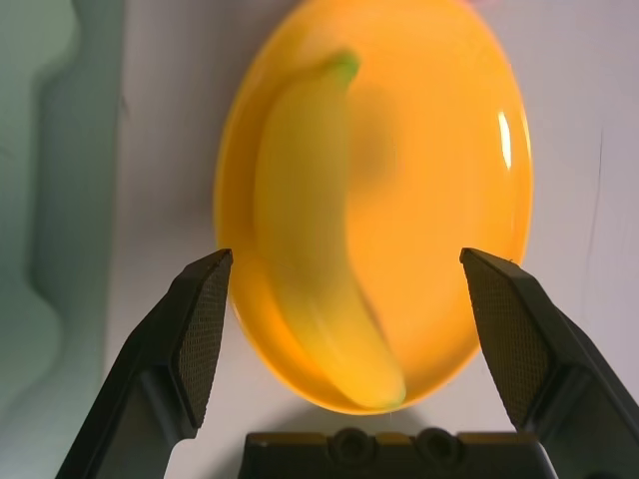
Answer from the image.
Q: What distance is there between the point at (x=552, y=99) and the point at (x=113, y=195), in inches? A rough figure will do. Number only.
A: 11
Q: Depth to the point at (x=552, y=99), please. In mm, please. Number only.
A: 266
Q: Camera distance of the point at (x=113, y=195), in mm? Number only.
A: 131
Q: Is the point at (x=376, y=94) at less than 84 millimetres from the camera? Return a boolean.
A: False
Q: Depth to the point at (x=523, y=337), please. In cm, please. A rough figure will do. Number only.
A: 9
